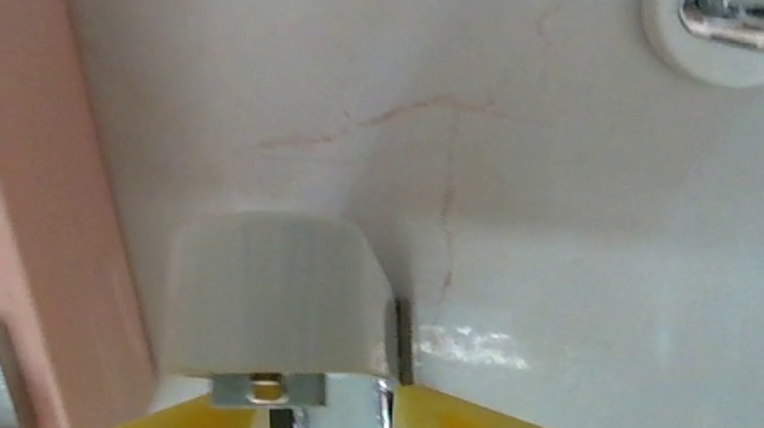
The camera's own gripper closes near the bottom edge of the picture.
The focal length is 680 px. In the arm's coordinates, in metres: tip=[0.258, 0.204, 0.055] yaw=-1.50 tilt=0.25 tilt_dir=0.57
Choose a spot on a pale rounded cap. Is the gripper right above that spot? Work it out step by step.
Pale rounded cap: pixel (272, 295)
Where the gripper would land: (356, 292)
Error right in the image ≈ -0.003 m
Error up in the image ≈ 0.028 m
Image right, in the arm's axes = (cos(yaw), sin(yaw)) = (cos(-1.50), sin(-1.50)) = (0.071, -0.997)
Image up, in the arm's axes = (-sin(yaw), cos(yaw)) = (0.997, 0.071)
Move = error right * image right + error up * image up = -0.003 * (0.071, -0.997) + 0.028 * (0.997, 0.071) = (0.028, 0.005) m
New position = tip + move = (0.258, 0.204) + (0.028, 0.005) = (0.286, 0.209) m
Length of the move = sqrt(0.028^2 + 0.005^2) = 0.028 m
Lined up (within 0.02 m)? 0.028 >= 0.02, so no
